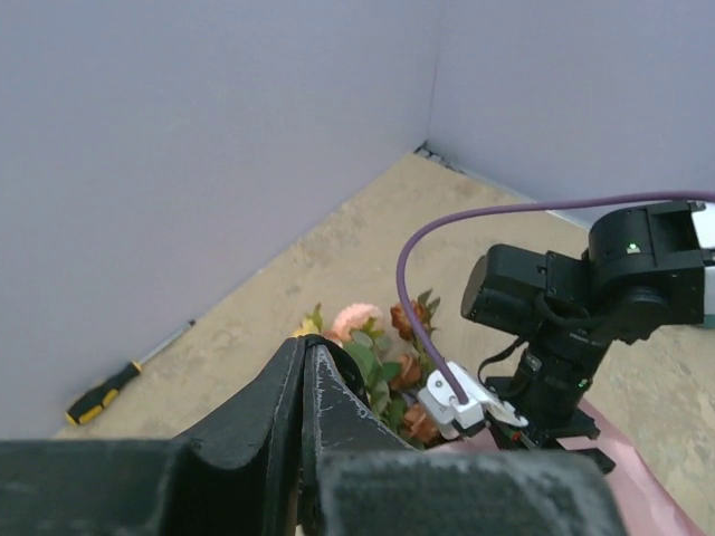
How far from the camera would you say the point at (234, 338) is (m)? 0.674 m
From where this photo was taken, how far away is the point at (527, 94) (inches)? 32.0 in
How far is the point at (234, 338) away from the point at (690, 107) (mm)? 703 mm
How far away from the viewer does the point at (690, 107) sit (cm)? 67.6 cm
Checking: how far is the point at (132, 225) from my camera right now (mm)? 534 mm
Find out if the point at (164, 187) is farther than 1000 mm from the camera no
